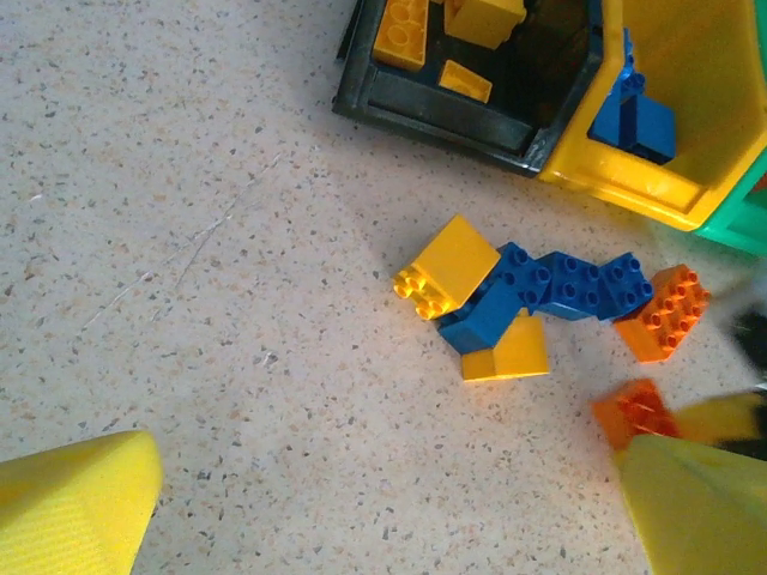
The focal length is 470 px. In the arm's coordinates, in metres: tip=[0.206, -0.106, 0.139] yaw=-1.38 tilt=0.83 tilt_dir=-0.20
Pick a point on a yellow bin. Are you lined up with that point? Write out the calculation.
Yellow bin: at (696, 47)
Where the gripper would land if lowered straight down: (282, 436)
Error right in the picture ≈ 0.254 m
Error up in the picture ≈ 0.251 m
Picture right, in the arm's axes = (cos(yaw), sin(yaw)) = (cos(-1.38), sin(-1.38)) = (0.190, -0.982)
Picture up, in the arm's axes = (-sin(yaw), cos(yaw)) = (0.982, 0.190)
Move = error right × picture right + error up × picture up = 0.254 × (0.190, -0.982) + 0.251 × (0.982, 0.190) = (0.295, -0.202) m
Target = tip + move = (0.206, -0.106) + (0.295, -0.202) = (0.501, -0.308) m
Length of the move = √(0.295² + (-0.202)²) = 0.358 m
Lined up (within 0.02 m)? 0.358 ≥ 0.02, so no
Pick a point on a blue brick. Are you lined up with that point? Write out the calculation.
Blue brick: at (571, 298)
Where the gripper would land if lowered straight down: (282, 436)
Error right in the picture ≈ 0.148 m
Error up in the picture ≈ 0.071 m
Picture right, in the arm's axes = (cos(yaw), sin(yaw)) = (cos(-1.38), sin(-1.38)) = (0.190, -0.982)
Picture up, in the arm's axes = (-sin(yaw), cos(yaw)) = (0.982, 0.190)
Move = error right × picture right + error up × picture up = 0.148 × (0.190, -0.982) + 0.071 × (0.982, 0.190) = (0.098, -0.132) m
Target = tip + move = (0.206, -0.106) + (0.098, -0.132) = (0.304, -0.238) m
Length of the move = √(0.098² + (-0.132)²) = 0.164 m
Lined up (within 0.02 m)? 0.164 ≥ 0.02, so no
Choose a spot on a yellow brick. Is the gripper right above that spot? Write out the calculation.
Yellow brick: at (400, 41)
Where the gripper would land if lowered straight down: (282, 436)
Error right in the picture ≈ 0.048 m
Error up in the picture ≈ 0.210 m
Picture right, in the arm's axes = (cos(yaw), sin(yaw)) = (cos(-1.38), sin(-1.38)) = (0.190, -0.982)
Picture up, in the arm's axes = (-sin(yaw), cos(yaw)) = (0.982, 0.190)
Move = error right × picture right + error up × picture up = 0.048 × (0.190, -0.982) + 0.210 × (0.982, 0.190) = (0.215, -0.007) m
Target = tip + move = (0.206, -0.106) + (0.215, -0.007) = (0.421, -0.113) m
Length of the move = √(0.215² + (-0.007)²) = 0.215 m
Lined up (within 0.02 m)? 0.215 ≥ 0.02, so no
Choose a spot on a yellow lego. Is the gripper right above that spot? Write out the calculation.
Yellow lego: at (459, 258)
Where the gripper would land if lowered straight down: (282, 436)
Error right in the picture ≈ 0.075 m
Error up in the picture ≈ 0.083 m
Picture right, in the arm's axes = (cos(yaw), sin(yaw)) = (cos(-1.38), sin(-1.38)) = (0.190, -0.982)
Picture up, in the arm's axes = (-sin(yaw), cos(yaw)) = (0.982, 0.190)
Move = error right × picture right + error up × picture up = 0.075 × (0.190, -0.982) + 0.083 × (0.982, 0.190) = (0.096, -0.058) m
Target = tip + move = (0.206, -0.106) + (0.096, -0.058) = (0.302, -0.164) m
Length of the move = √(0.096² + (-0.058)²) = 0.112 m
Lined up (within 0.02 m)? 0.112 ≥ 0.02, so no
